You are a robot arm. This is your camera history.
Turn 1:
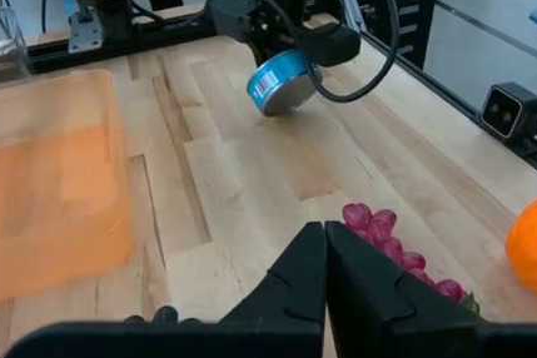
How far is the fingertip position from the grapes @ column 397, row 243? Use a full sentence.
The grapes @ column 397, row 243 sits 19.2cm from the gripper's fingertips.
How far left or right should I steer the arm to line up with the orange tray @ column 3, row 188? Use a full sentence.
With respect to the gripper tips, the lateral displacement of the orange tray @ column 3, row 188 is 31.5cm to the left.
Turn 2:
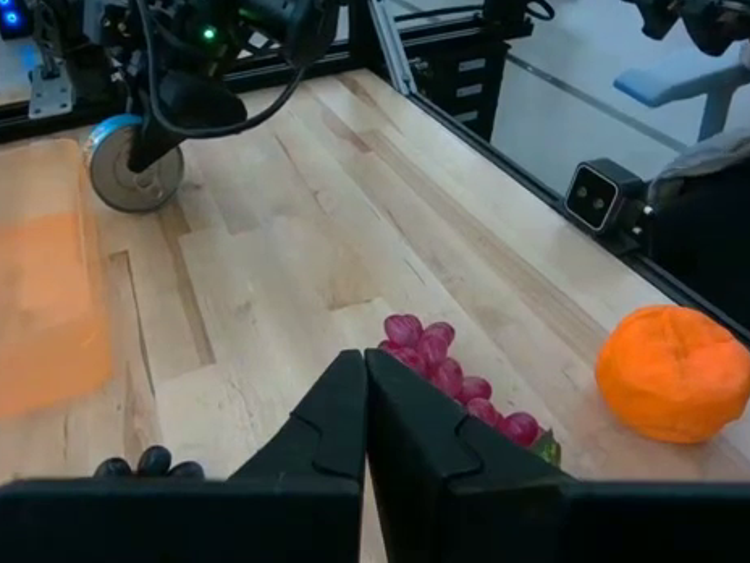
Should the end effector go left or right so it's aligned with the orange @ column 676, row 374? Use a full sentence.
The orange @ column 676, row 374 lies to the gripper's right.
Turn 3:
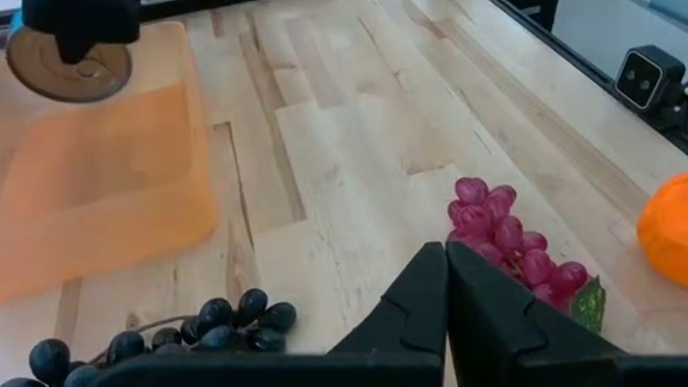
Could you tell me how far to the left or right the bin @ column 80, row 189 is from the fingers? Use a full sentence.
The left/right displacement of the bin @ column 80, row 189 relative to the tool tip is 28.9cm to the left.
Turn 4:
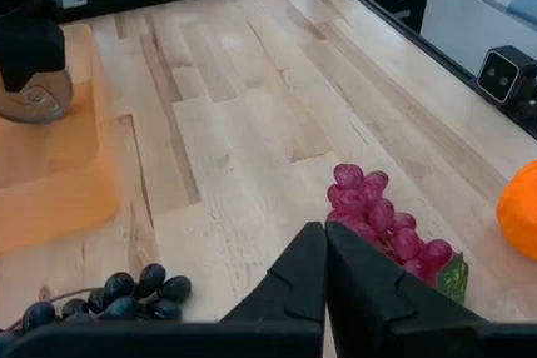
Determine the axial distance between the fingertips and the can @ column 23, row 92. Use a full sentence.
Moving straight along its axis, the tool tip reaches the level of the can @ column 23, row 92 after 31.3cm.
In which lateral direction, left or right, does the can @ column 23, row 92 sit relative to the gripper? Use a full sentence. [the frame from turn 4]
Measured against the claw, the can @ column 23, row 92 lies left.
